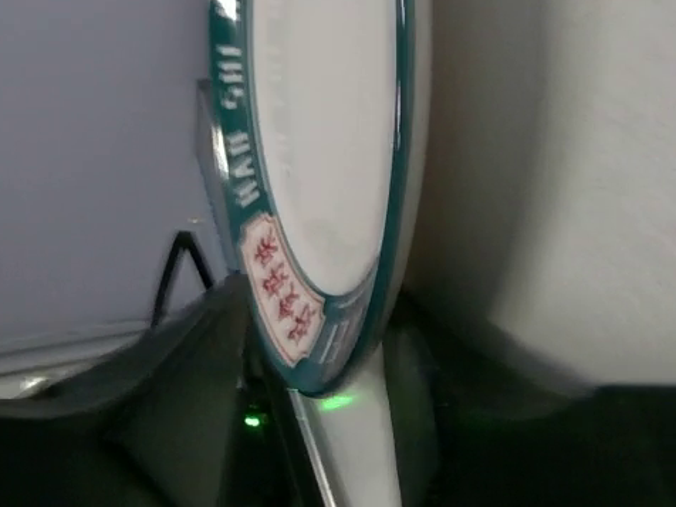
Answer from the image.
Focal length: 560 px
**Question:** Can you measure pixel (142, 276) to pixel (112, 4)? (in meters) Answer in JSON.
**Answer:** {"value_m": 0.287}

**Question:** So how far away from us is pixel (215, 398) in this picture? (in meters) Answer in JSON.
**Answer:** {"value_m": 0.105}

**Question:** What is the Euclidean distance between pixel (10, 189) and pixel (215, 398)? (in meters) Answer in JSON.
**Answer:** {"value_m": 0.448}

**Question:** Order pixel (327, 358) and pixel (142, 276) by distance to the camera: which is closest? Answer in JSON.
**Answer:** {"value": "pixel (327, 358)"}

